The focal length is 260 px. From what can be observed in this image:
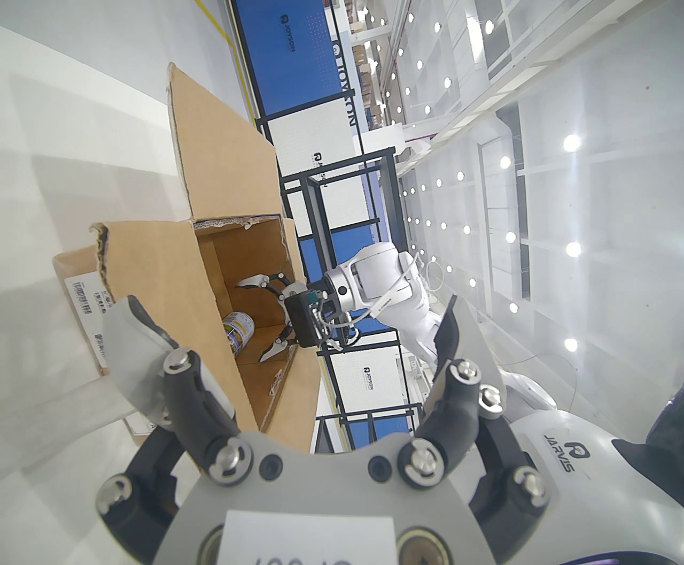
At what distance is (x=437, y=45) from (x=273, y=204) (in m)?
6.136

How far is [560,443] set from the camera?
38.3 centimetres

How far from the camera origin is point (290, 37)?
2.625 m

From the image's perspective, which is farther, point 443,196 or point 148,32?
point 443,196

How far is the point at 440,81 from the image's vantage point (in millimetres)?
4630

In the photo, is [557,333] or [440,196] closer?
[557,333]

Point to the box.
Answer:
(160, 278)

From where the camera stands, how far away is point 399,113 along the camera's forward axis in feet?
18.484

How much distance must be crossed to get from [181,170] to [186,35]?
2.550 metres

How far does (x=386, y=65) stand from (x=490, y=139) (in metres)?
2.792

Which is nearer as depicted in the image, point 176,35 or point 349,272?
point 349,272

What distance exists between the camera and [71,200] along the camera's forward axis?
0.259m

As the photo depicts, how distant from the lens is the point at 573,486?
0.322 m

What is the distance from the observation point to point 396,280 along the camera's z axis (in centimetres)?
40.7

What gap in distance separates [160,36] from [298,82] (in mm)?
1632

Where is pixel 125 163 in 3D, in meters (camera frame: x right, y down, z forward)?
(-0.279, -0.171, 0.339)

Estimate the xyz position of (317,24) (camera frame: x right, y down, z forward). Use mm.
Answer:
(-101, -2803, 2571)

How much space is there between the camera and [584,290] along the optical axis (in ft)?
11.909
